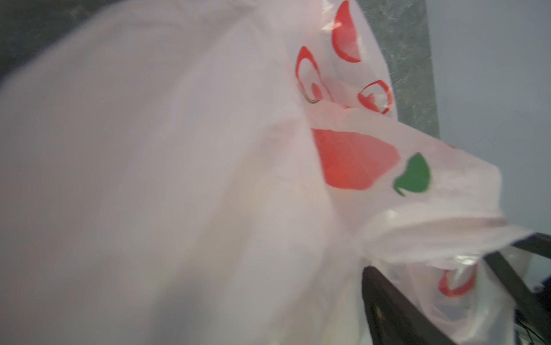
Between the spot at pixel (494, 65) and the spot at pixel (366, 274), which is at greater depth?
The spot at pixel (494, 65)
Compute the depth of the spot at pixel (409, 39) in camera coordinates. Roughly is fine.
14 in
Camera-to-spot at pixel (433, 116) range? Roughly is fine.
16 in
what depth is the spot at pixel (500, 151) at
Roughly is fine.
15 in
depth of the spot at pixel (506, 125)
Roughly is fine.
14 in
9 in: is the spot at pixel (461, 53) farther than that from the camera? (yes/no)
Yes
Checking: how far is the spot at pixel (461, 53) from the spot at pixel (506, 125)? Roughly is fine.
6 in
